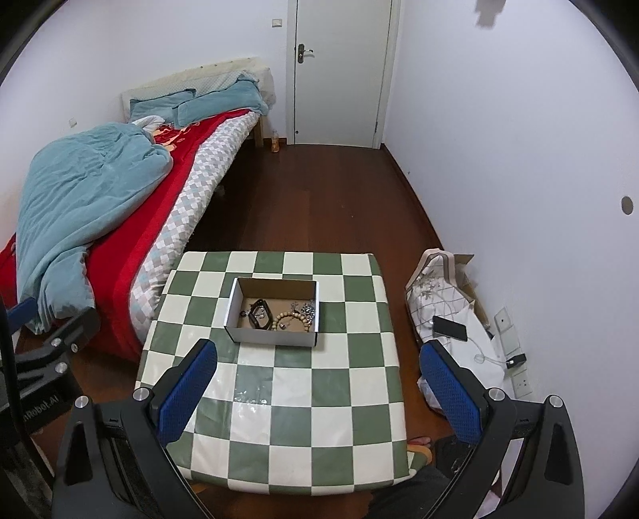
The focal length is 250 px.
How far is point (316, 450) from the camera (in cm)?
36.7
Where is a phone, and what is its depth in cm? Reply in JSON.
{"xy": [442, 327], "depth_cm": 80.6}
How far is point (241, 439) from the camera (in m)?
0.369
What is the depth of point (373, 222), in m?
1.502
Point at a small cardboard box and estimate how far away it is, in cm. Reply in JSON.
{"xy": [280, 292], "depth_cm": 55.8}
